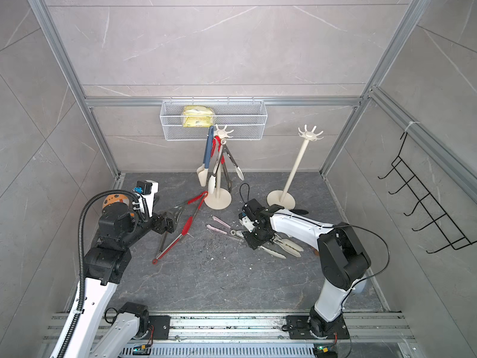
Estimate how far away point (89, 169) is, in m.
1.01
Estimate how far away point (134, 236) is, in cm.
53.5
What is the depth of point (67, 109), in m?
0.87
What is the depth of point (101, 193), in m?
0.48
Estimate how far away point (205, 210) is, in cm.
106.8
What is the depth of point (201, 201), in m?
1.09
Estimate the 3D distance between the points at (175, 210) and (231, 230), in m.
0.45
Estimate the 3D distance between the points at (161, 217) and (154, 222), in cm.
3.3
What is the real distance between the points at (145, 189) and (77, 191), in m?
0.56
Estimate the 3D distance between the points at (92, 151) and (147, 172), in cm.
30.1
